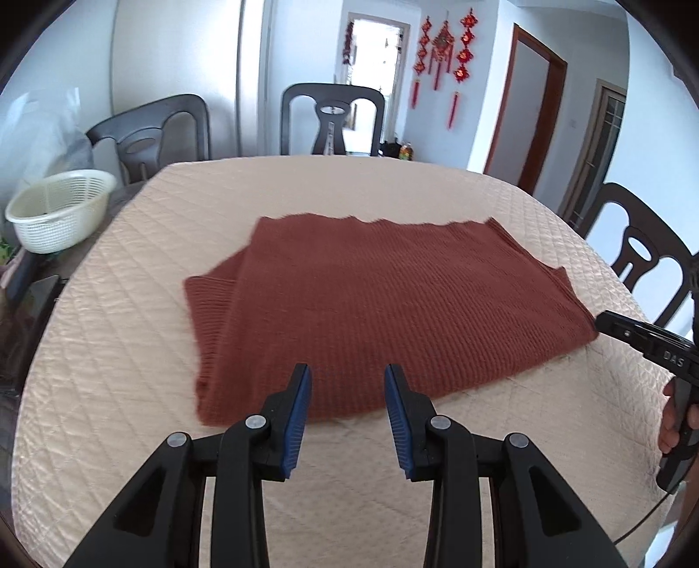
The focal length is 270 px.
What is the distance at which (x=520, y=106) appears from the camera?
1821 millimetres

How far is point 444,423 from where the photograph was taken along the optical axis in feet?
0.245

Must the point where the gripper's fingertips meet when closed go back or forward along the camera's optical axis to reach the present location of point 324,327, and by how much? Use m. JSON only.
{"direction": "forward", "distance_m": 0.053}

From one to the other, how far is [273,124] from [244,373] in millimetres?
1098

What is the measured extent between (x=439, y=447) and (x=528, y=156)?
3627 mm

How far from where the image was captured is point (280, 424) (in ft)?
0.254

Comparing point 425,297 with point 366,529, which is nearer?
point 366,529

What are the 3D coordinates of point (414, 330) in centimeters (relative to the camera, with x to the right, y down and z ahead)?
(4.9, 2.3, 18.9)

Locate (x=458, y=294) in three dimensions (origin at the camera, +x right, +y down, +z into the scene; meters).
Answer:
(0.098, -0.004, 0.220)

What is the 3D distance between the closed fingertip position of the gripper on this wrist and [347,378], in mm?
35

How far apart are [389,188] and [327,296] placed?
297 mm

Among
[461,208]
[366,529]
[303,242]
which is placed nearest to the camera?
[366,529]

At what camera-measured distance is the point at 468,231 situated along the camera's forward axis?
315 millimetres

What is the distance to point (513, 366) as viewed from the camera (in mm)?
176

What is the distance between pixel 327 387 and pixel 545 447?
174mm

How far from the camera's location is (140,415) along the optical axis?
5.07 inches

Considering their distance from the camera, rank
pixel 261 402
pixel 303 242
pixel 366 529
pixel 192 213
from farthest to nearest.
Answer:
pixel 192 213
pixel 303 242
pixel 261 402
pixel 366 529

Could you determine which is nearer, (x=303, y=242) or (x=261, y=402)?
(x=261, y=402)

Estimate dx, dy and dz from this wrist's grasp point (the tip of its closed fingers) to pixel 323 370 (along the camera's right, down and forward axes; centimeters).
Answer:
(-1.3, 1.0, 3.3)

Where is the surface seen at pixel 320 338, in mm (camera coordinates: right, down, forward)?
(-17, 26, 178)

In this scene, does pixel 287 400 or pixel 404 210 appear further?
pixel 404 210

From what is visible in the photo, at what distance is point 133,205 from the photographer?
0.332m

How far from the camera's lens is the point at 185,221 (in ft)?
0.978

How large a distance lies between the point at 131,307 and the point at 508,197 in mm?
691

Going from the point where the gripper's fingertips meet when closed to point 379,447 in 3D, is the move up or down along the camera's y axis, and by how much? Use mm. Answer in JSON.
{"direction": "down", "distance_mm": 53}

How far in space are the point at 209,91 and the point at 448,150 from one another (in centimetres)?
250.1

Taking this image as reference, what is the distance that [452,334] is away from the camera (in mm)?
192
